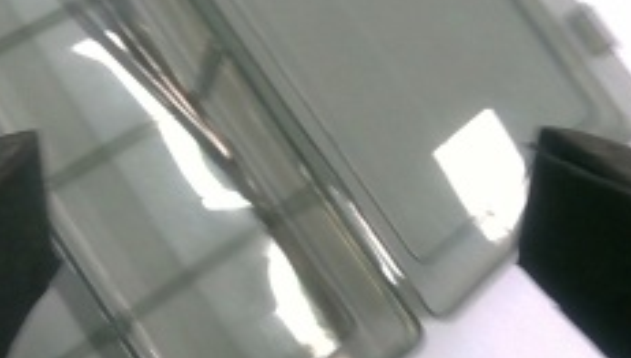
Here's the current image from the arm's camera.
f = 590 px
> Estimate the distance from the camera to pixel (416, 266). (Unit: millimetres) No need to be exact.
Pixel (416, 266) sits 209mm from the camera.
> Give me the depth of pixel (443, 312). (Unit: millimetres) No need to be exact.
In this image, the depth of pixel (443, 312) is roughly 210mm.
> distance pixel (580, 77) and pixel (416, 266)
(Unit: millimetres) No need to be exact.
Between pixel (580, 77) and pixel (416, 266), the distance is 102mm.
